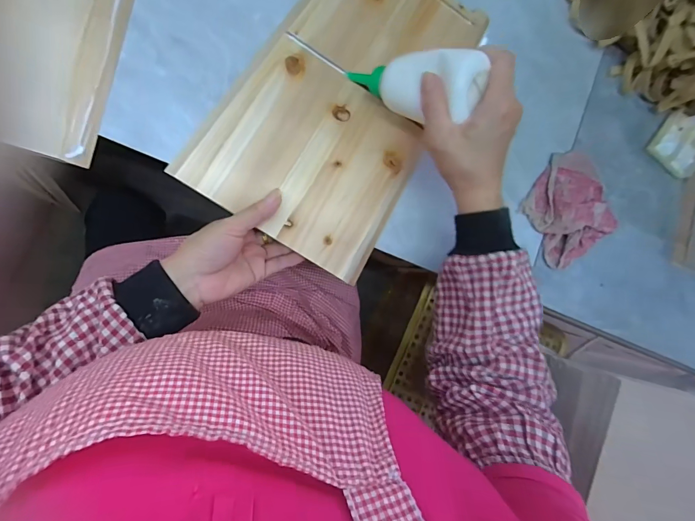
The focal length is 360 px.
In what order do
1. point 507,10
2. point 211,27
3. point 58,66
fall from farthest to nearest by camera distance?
point 507,10 → point 211,27 → point 58,66

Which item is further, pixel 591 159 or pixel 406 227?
pixel 591 159

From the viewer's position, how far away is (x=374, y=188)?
1.317 ft

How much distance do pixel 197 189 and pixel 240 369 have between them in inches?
8.72

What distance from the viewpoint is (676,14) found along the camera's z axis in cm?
41.6

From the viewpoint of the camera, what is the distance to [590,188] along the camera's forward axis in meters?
0.447

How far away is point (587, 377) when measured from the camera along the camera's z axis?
0.405 m

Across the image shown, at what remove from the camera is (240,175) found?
37.8 cm

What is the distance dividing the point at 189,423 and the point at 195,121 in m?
0.329

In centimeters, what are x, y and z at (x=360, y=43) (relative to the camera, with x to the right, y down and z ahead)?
(1.5, -24.7, 40.5)

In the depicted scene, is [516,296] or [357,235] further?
[357,235]

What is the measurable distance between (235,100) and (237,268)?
17.9cm

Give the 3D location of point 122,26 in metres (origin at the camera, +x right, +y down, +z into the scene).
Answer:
(-0.236, -0.245, 0.374)

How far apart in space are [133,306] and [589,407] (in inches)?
18.94

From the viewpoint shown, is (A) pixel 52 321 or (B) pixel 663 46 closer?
(A) pixel 52 321

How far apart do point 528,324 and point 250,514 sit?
0.278 meters

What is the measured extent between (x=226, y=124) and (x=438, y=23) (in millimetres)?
276

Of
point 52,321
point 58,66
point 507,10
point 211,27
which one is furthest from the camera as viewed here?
point 507,10

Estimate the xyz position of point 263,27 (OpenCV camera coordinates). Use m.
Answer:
(-0.095, -0.265, 0.405)

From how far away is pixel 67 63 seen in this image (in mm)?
350

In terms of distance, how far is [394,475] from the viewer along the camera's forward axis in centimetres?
19.6

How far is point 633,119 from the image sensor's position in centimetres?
49.4

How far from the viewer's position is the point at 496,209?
0.323 m
